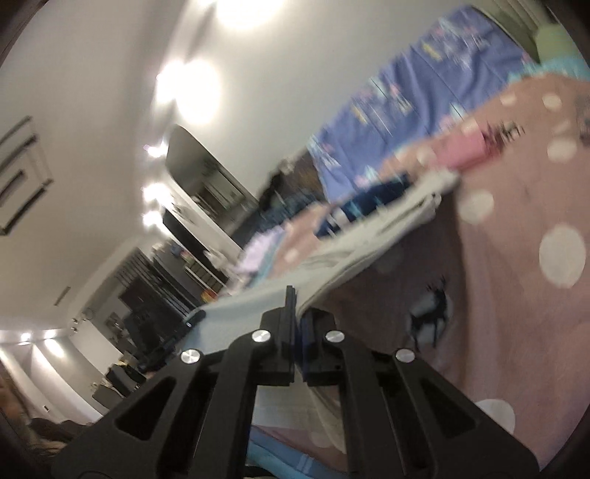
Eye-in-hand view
Distance of point (362,130) from the lens in centimetres?
113.3
From this vantage point, how far off is point (332,373) in centimetres?
6.9
From where the camera stands, is point (363,391) or point (320,44) closer?
point (363,391)
Depth to point (316,120), please. Use centimetres.
143.9
What's the depth of point (347,191) in this frame in centimetres?
120.9
Camera distance of point (208,126) in centimetres?
198.1
Please determine how far apart point (332,373) and point (208,126) are. Use centimetres.
239.4
